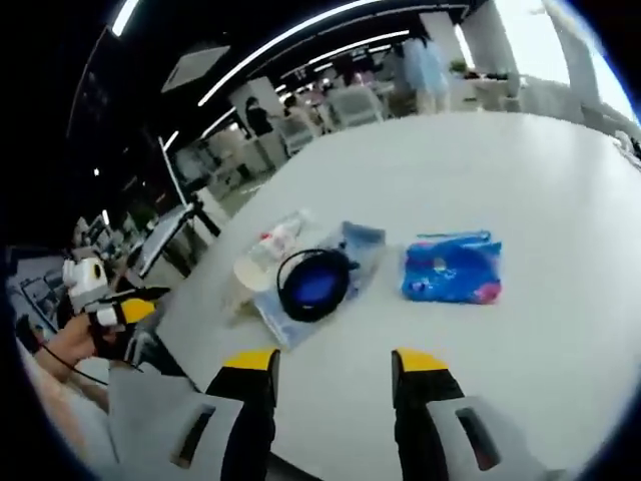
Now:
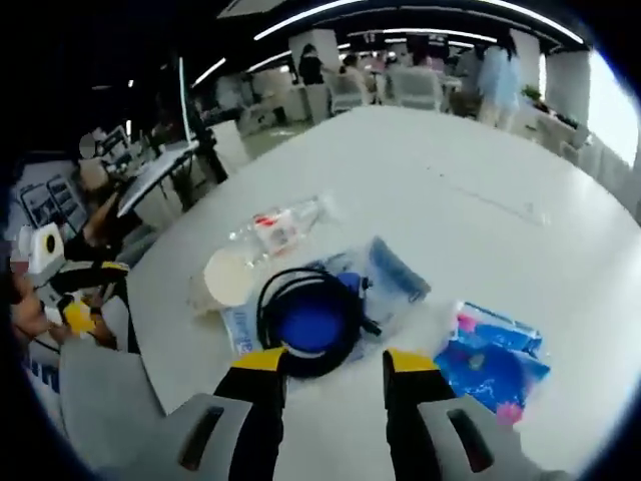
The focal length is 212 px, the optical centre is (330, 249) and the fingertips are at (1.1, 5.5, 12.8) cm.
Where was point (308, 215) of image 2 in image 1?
[295, 226]
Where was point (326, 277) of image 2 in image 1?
[316, 252]
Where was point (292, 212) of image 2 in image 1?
[284, 226]
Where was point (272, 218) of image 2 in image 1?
[272, 232]
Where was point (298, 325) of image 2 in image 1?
[307, 287]
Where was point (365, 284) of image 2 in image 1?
[342, 244]
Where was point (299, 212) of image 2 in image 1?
[289, 225]
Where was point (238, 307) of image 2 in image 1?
[264, 292]
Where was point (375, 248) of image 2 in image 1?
[344, 228]
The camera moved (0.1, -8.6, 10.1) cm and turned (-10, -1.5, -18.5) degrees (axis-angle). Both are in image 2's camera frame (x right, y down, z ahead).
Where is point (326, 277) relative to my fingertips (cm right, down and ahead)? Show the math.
Match in image 1: (316, 252)
Lens distortion: small
With the camera's turn undone = (316, 252) rotated by (10, 1.5, 18.5) degrees = (327, 212)
Parallax in y = 212 - 277 = -65 px
Pixels from centre = 212 - 249 = -37 px
Depth = (focal length * move down - pixels from centre * move ahead) / parallax = (212 * (-8.6) - (-37) * 10.1) / (-65) = (-1823.2 - (-373.7)) / (-65) = -1449.5 / (-65) = 22.3 cm
Right of the camera = (x - centre x) * depth / focal length = (326 - 330) * 22.3 / 212 = -0.4 cm
Down from the camera = (y - centre y) * depth / focal length = (277 - 249) * 22.3 / 212 = 2.9 cm
Offset = (right, down, depth) - fingertips = (-0.4, 2.9, 22.3) - (1.1, 5.5, 12.8) = (-1.5, -2.6, 9.5) cm
Between the fingers? no
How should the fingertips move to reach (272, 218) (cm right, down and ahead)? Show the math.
Match in image 1: (272, 232)
Lens distortion: small
With the camera's turn undone = (272, 232) rotated by (10, 1.5, 18.5) degrees = (290, 177)
Parallax in y = 177 - 218 = -41 px
Pixels from centre = 177 - 249 = -72 px
Depth = (focal length * move down - pixels from centre * move ahead) / parallax = (212 * (-8.6) - (-72) * 10.1) / (-41) = (-1823.2 - (-727.2)) / (-41) = -1096 / (-41) = 26.7 cm
Right of the camera ~ -7.5 cm
Down from the camera ~ -4.0 cm
Offset = (right, down, depth) - fingertips = (-7.5, -4.0, 26.7) - (1.1, 5.5, 12.8) = (-8.6, -9.5, 13.9) cm
Between the fingers? no
